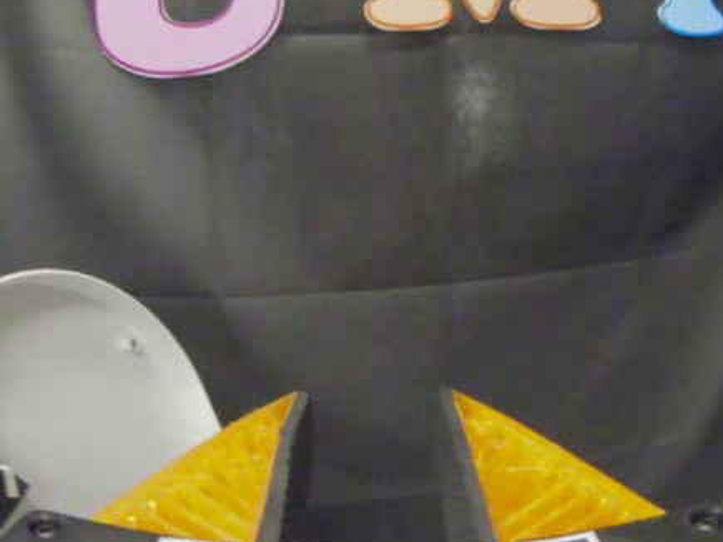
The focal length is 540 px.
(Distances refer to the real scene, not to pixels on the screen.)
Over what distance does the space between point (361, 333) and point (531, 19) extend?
0.52 metres

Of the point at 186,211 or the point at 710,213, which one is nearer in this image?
the point at 186,211

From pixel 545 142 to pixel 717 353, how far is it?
1.724ft

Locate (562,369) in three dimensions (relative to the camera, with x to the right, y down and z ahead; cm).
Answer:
(29.4, 17.7, 76.3)

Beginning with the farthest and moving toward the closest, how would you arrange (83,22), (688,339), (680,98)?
(688,339) → (680,98) → (83,22)

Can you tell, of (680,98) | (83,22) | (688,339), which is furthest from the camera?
(688,339)

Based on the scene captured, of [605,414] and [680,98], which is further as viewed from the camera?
[605,414]

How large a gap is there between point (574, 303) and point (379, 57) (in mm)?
474

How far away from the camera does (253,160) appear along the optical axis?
642mm

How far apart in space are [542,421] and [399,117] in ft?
1.82

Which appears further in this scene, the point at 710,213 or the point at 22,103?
the point at 710,213

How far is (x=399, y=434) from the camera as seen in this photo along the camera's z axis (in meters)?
0.74

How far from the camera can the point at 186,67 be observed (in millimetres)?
599

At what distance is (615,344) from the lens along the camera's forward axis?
2.519ft

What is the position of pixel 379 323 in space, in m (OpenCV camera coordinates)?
(0.023, 0.079, 0.708)

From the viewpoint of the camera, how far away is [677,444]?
0.80 metres

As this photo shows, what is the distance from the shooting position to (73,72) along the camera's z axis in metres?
0.59

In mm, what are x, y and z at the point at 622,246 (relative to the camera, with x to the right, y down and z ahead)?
(382, -30, 736)

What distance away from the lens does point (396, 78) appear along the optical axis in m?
0.62

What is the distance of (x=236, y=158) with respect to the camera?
640mm

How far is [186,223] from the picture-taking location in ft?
2.14

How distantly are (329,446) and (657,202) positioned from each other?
0.62 m

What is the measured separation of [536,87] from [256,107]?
36.0 centimetres
